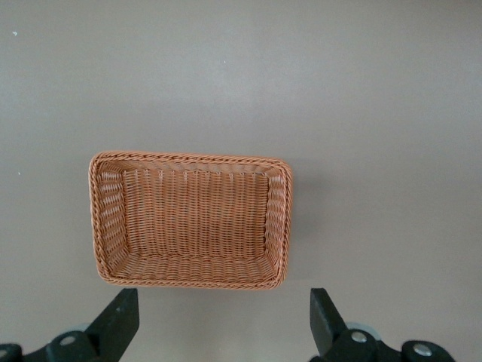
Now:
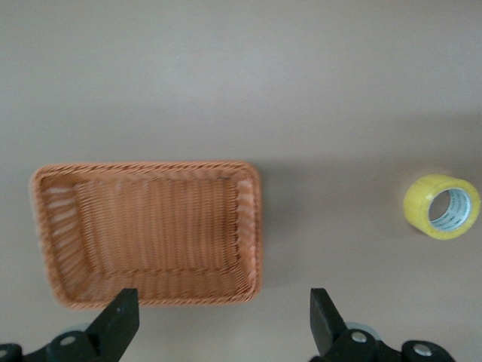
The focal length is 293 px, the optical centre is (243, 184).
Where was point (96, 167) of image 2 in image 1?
[147, 155]
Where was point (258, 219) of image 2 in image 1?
[288, 213]
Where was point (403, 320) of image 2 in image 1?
[417, 321]
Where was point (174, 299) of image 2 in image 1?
[204, 282]
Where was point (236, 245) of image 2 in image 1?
[264, 237]
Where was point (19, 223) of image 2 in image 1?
[71, 203]
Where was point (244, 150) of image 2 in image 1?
[278, 149]
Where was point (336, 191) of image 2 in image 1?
[360, 192]
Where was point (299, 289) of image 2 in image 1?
[319, 284]
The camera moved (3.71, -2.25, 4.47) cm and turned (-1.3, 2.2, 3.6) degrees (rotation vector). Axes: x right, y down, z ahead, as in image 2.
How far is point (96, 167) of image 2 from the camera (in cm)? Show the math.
Same point in image 1: (147, 155)
Lens distortion: small
Corrected for the turn = (147, 155) rotated by (1.3, -2.2, -3.6) degrees = (132, 154)
Parallax in x = 132 − 96 = 36 px
Pixels from centre = 132 − 243 = -111 px
Depth = (focal length × move right − pixels from centre × move ahead) ÷ parallax = (293 × 3.71 − (-111) × 4.47) ÷ 36 = (1087.03 − (-496.17)) ÷ 36 = 1583.2 ÷ 36 = 44.0 cm
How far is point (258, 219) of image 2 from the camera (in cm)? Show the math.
Same point in image 1: (288, 213)
Lens distortion: small
Corrected for the turn = (288, 213) rotated by (1.3, -2.2, -3.6) degrees = (278, 204)
Parallax in x = 278 − 258 = 20 px
Pixels from centre = 278 − 243 = 35 px
Depth = (focal length × move right − pixels from centre × move ahead) ÷ parallax = (293 × 3.71 − 35 × 4.47) ÷ 20 = (1087.03 − 156.45) ÷ 20 = 930.58 ÷ 20 = 46.5 cm
